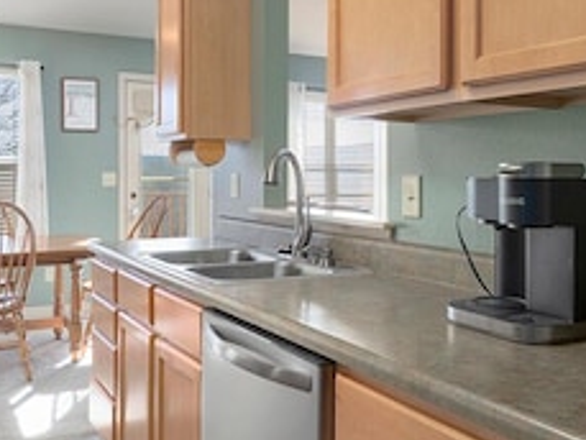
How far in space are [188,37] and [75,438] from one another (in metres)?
1.81

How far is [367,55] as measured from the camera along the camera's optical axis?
1659 millimetres

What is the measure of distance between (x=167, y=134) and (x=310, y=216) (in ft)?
3.09

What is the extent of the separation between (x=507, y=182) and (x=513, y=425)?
18.7 inches

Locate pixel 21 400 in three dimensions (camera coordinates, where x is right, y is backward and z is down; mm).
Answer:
(-1390, -3694, 910)

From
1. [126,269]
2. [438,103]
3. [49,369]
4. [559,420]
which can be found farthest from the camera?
[49,369]

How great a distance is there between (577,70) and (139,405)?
67.6 inches

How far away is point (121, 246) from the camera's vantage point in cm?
271

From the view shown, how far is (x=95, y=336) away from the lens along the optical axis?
282 cm

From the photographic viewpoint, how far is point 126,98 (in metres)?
6.05

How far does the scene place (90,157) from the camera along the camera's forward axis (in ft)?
19.6

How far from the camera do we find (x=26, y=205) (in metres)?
5.70

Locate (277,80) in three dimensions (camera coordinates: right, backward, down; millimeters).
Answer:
(-59, -2789, -577)

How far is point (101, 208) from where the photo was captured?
6.07 m

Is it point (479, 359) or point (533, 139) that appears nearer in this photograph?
point (479, 359)

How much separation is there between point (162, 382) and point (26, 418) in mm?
1682

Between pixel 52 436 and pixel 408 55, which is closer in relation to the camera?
pixel 408 55

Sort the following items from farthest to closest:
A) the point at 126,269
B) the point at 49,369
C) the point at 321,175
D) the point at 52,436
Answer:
1. the point at 321,175
2. the point at 49,369
3. the point at 52,436
4. the point at 126,269

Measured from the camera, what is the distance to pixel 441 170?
72.6 inches

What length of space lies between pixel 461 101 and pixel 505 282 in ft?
1.26

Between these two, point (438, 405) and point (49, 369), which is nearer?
point (438, 405)

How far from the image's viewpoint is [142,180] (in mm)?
6179

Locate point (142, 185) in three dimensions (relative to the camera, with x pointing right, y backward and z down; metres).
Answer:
(-1.33, -6.19, -0.33)
